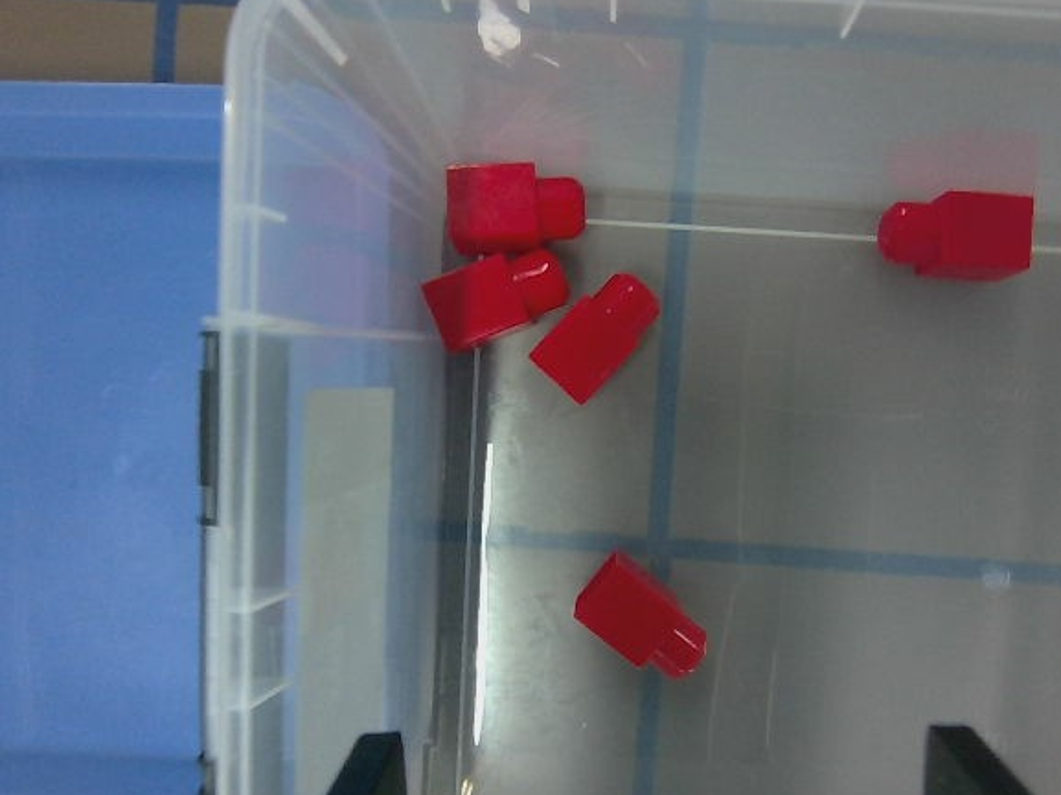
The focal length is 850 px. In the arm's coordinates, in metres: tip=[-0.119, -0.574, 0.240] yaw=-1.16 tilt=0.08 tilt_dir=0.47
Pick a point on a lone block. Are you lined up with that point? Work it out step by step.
Lone block: at (640, 613)
Where the gripper would land: (627, 546)
Error right in the image ≈ 0.004 m
Error up in the image ≈ -0.025 m
Image right, in the arm's axes = (cos(yaw), sin(yaw)) = (cos(-1.16), sin(-1.16)) = (0.399, -0.917)
Image up, in the arm's axes = (-sin(yaw), cos(yaw)) = (0.917, 0.399)
Move = error right × image right + error up × image up = 0.004 × (0.399, -0.917) + (-0.025) × (0.917, 0.399) = (-0.021, -0.014) m
Goal = tip + move = (-0.119, -0.574) + (-0.021, -0.014) = (-0.140, -0.588) m
Length of the move = √((-0.021)² + (-0.014)²) = 0.025 m
Lined up (within 0.02 m)? 0.025 ≥ 0.02, so no
